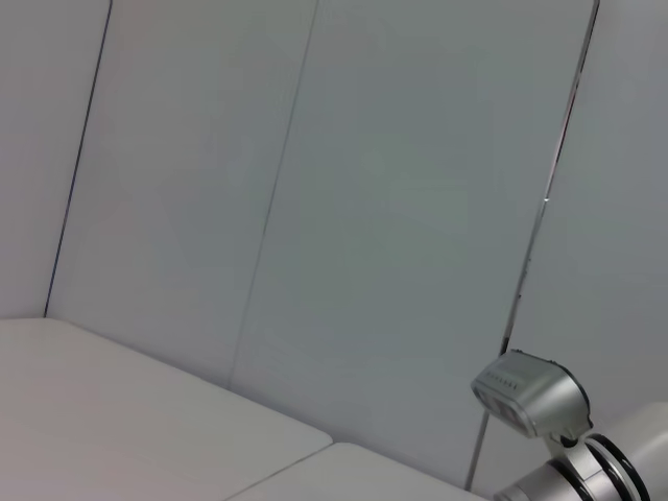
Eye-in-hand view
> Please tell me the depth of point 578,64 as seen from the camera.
around 763 millimeters
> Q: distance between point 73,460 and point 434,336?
around 444 millimeters
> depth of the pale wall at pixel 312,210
around 903 millimeters
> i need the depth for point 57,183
around 1046 millimeters
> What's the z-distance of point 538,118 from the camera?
around 780 millimeters
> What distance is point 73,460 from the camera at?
around 628 millimeters
